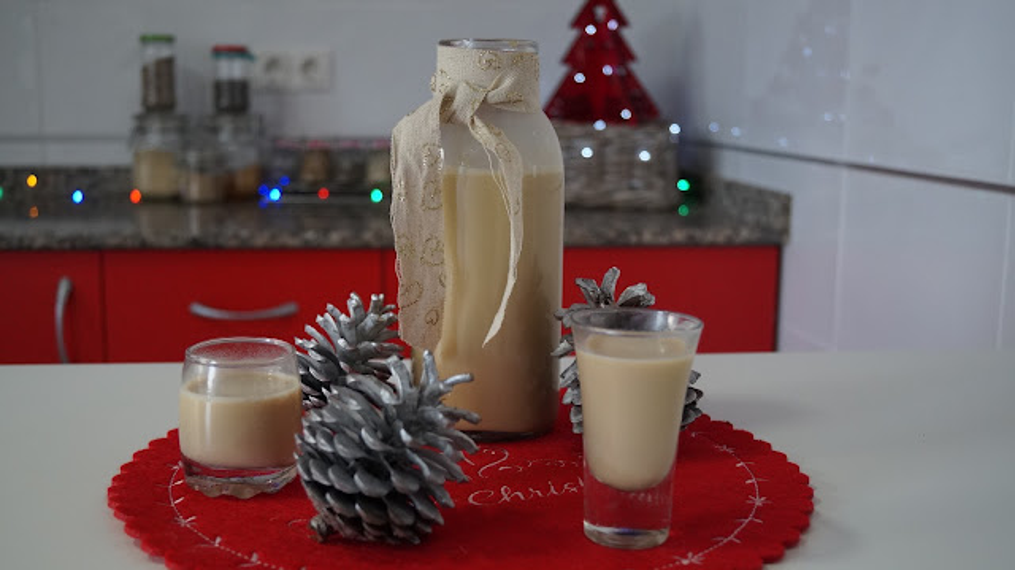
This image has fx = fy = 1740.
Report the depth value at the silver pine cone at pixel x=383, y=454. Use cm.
77.3 cm
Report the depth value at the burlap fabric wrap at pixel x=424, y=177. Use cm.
88.3 cm
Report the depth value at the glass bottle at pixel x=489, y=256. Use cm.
89.7 cm
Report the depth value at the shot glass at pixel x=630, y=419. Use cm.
76.7 cm
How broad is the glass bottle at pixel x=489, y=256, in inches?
3.3 in
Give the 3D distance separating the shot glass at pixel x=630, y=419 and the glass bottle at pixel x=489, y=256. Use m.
0.163 m
